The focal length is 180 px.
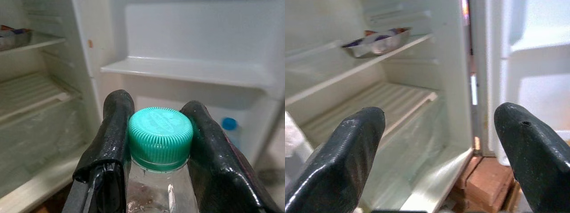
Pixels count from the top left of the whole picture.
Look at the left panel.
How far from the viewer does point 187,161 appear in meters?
0.082

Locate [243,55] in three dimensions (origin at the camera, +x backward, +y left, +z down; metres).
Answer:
(-0.298, -0.169, -0.081)

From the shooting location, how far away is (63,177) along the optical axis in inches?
23.41

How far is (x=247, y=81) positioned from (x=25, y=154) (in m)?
0.629

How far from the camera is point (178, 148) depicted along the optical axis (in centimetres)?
7.0

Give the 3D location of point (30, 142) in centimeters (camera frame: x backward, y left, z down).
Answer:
(-55.6, 34.6, 11.6)

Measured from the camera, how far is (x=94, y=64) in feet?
1.207

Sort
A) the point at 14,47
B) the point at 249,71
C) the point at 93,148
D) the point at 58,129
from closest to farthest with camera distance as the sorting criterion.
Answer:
the point at 93,148, the point at 249,71, the point at 14,47, the point at 58,129

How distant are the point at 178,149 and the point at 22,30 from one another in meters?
0.513

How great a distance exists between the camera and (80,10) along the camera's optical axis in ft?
1.012

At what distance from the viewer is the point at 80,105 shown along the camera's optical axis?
61.9cm

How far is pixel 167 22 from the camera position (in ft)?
1.065

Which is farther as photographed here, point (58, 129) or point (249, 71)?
point (58, 129)

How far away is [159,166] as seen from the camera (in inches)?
2.87

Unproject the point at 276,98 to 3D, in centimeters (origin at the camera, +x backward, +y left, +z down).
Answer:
(-26.5, -19.8, -0.9)

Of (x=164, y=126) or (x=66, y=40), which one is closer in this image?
(x=164, y=126)

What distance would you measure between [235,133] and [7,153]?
1.989ft

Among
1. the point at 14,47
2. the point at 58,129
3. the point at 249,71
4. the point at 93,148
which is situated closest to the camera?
the point at 93,148

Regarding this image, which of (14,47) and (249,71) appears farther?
(14,47)

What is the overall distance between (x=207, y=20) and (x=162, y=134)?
28.7 centimetres

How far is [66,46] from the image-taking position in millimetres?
501

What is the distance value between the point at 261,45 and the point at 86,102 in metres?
0.487

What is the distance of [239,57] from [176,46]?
110 mm
